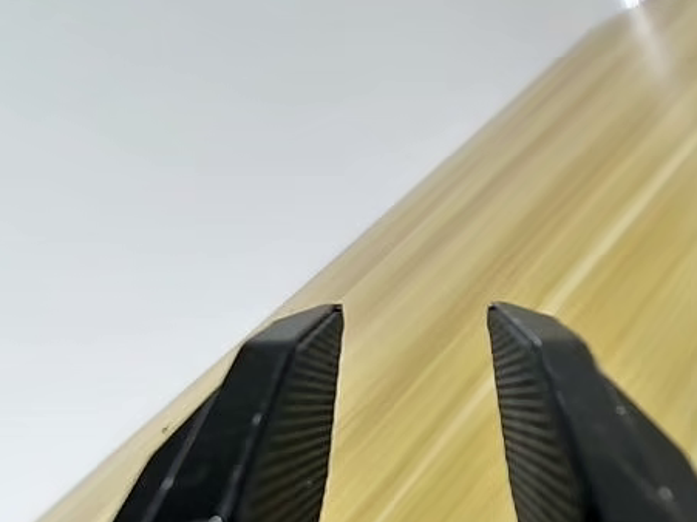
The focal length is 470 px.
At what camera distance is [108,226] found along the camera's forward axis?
0.510 metres

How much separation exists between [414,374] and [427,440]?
2.47 inches

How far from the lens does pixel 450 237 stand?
0.450 m

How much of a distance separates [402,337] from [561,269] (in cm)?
12.7

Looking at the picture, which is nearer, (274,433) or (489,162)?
(274,433)

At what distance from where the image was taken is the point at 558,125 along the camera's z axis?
51.5 centimetres

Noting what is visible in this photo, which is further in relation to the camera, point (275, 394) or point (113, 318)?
point (113, 318)

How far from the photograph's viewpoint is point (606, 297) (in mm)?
245

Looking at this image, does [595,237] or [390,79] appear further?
[390,79]

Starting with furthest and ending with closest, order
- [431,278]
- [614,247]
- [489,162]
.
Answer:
[489,162], [431,278], [614,247]

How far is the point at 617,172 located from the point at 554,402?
13.72 inches

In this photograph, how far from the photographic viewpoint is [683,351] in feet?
0.608

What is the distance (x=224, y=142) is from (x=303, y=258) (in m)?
0.161

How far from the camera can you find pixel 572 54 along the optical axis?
28.33 inches

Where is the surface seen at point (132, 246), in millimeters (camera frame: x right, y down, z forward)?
(-223, -15, 519)

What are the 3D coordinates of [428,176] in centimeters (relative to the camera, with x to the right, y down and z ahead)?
(11.6, -12.1, 66.1)

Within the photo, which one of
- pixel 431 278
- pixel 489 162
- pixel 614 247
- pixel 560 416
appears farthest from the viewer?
pixel 489 162

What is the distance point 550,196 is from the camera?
381 mm

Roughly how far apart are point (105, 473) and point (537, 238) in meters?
0.482

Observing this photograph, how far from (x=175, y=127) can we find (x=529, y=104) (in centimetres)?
46.8

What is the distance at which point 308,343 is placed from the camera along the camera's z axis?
0.253ft

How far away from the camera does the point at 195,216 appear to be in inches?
21.21

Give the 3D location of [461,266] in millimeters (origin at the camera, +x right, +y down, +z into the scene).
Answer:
(96, 5, 387)
